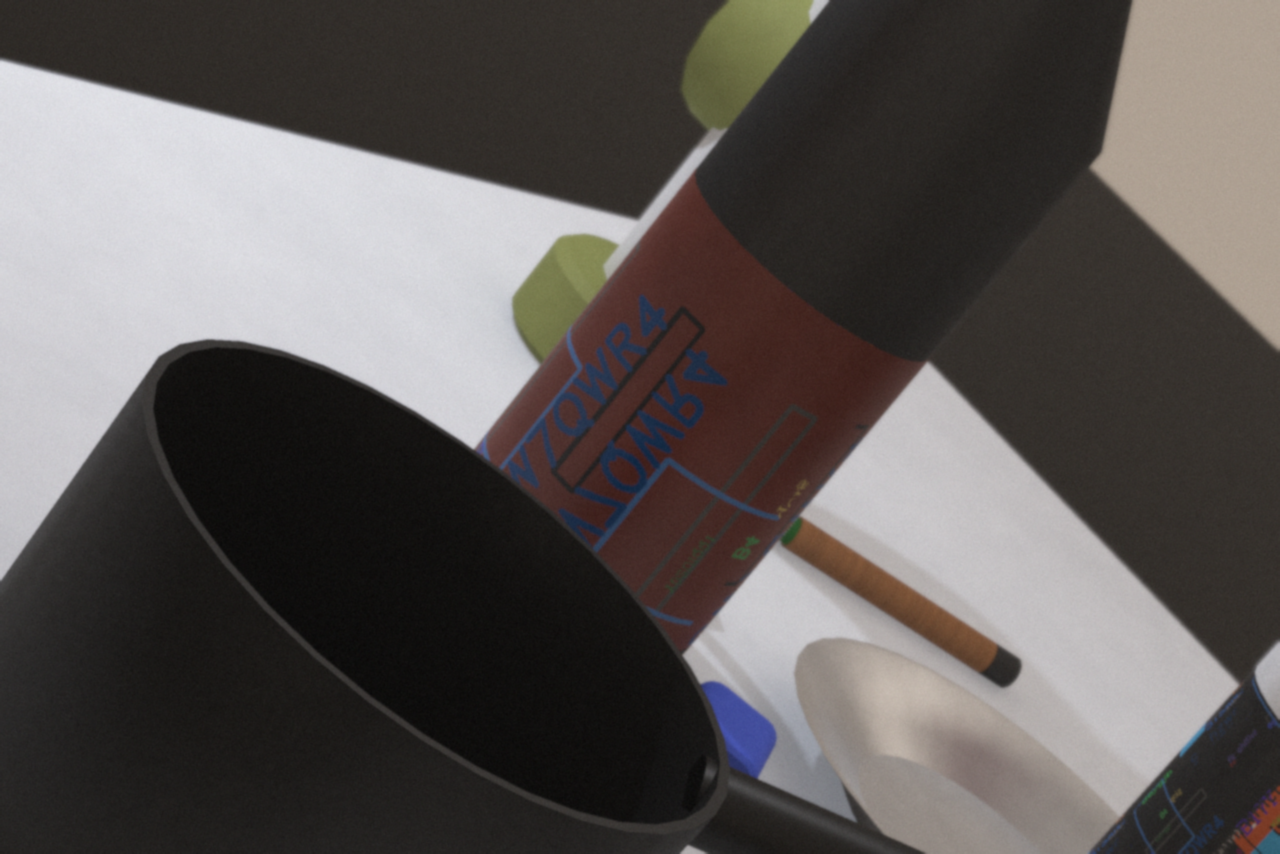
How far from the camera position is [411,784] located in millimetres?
783

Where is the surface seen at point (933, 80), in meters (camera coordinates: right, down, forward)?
(0.080, -0.095, 0.993)

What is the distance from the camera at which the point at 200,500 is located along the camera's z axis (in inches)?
36.23

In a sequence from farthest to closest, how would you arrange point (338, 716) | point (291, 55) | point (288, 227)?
point (291, 55) → point (288, 227) → point (338, 716)

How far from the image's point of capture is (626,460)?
103.6cm

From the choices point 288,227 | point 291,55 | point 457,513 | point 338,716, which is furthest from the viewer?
point 291,55

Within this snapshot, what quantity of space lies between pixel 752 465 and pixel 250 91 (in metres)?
2.529

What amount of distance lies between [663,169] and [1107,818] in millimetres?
3015

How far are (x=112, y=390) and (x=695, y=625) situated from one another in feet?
0.608

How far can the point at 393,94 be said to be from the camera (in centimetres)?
380.1

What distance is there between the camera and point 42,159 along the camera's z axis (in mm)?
1178

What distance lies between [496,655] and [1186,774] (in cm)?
21.3

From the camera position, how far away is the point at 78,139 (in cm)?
121.3

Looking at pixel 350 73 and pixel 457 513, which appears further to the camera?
pixel 350 73

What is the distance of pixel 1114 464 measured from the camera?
4514 mm

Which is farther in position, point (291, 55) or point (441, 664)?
point (291, 55)

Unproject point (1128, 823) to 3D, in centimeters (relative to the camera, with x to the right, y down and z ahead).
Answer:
(14.0, 11.4, 103.9)

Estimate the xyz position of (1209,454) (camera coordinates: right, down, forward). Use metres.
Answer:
(0.768, 0.037, 4.888)

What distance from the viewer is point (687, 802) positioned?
2.871 feet

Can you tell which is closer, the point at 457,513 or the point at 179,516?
the point at 179,516

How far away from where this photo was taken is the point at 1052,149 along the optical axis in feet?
3.295

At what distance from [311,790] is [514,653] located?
16.2cm

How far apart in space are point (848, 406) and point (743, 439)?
3.2 cm
